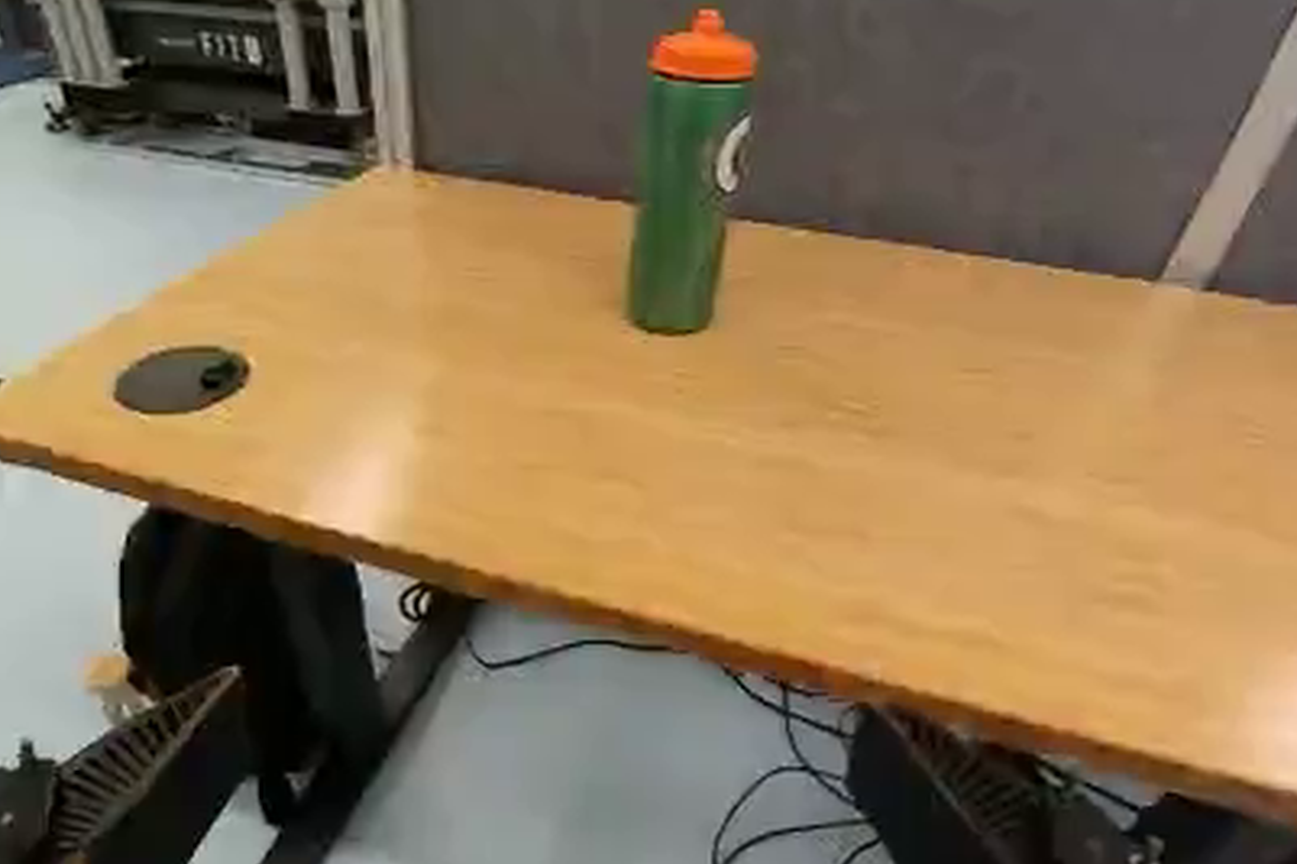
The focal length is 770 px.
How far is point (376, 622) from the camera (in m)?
1.309
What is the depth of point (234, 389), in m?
0.550
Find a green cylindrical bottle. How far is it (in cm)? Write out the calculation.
Location: (680, 211)
Opposite edges: (641, 168), (738, 177)
Apparent span = √((738 - 641)² + (177 - 168)²) = 97 px
Actual span ≈ 6.9 cm
Distance from the camera = focal length × actual span / apparent span = 770 × 6.9 / 97 = 54.8 cm
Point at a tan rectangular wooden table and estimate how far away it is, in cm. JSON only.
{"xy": [939, 464], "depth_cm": 50.7}
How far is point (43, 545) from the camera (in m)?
1.402
